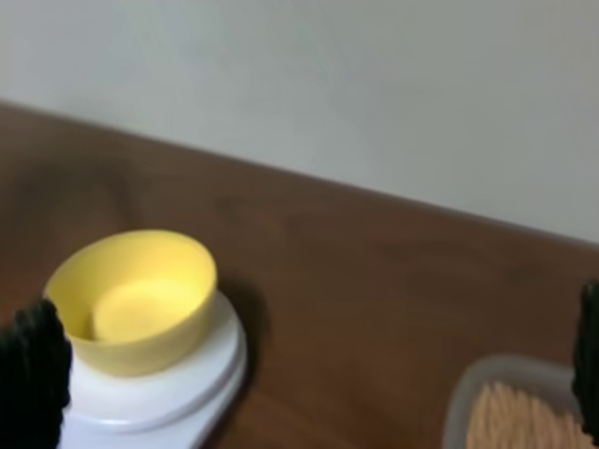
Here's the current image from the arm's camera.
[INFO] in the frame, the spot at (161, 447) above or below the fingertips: below
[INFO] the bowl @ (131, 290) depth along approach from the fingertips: 26 centimetres
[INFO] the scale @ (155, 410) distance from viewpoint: 34 centimetres
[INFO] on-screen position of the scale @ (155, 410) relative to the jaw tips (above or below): below
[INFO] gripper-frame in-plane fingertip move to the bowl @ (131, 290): left 15 centimetres; down 19 centimetres
